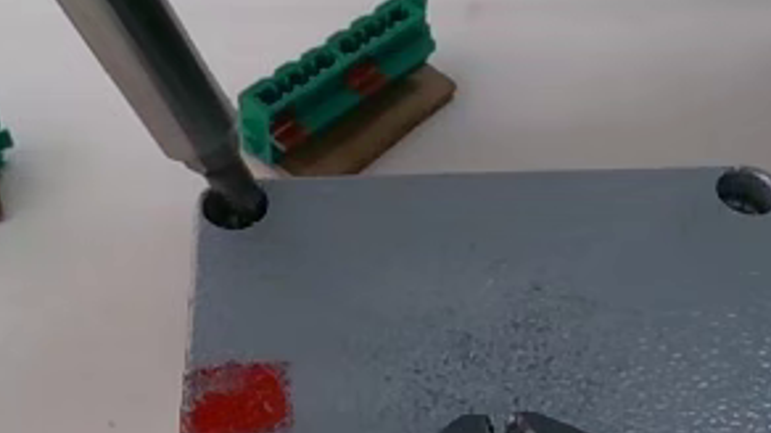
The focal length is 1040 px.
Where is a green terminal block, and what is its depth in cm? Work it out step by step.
Pixel: (381, 46)
Endpoints: (321, 46), (360, 105)
Size in pixels = √((360 − 321)² + (105 − 46)²) = 71 px
Physical size ≈ 1.3 cm
Depth = focal length × physical size ÷ size in pixels = 1040 × 1.3 ÷ 71 = 19.0 cm
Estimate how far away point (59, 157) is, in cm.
19.8
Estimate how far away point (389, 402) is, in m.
0.11
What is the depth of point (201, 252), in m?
0.12
